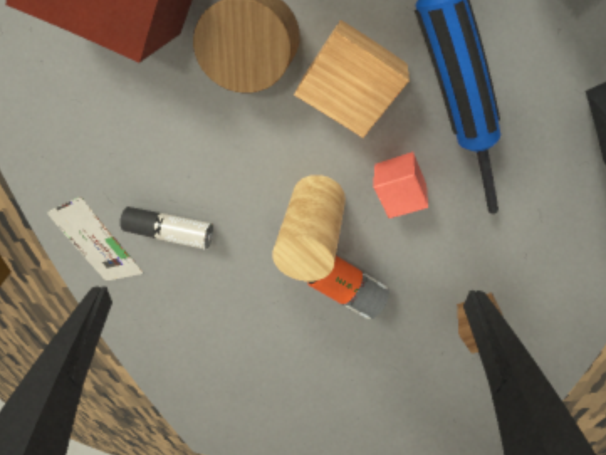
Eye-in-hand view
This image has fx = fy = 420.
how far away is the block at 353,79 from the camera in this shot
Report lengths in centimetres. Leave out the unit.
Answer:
17.6
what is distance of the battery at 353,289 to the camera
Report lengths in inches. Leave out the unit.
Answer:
10.5
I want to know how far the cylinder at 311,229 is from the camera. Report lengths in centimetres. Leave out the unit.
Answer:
20.8
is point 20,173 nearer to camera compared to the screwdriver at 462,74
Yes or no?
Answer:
No.
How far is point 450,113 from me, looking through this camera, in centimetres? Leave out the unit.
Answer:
18.5
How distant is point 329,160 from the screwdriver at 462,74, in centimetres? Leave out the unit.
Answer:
9.2
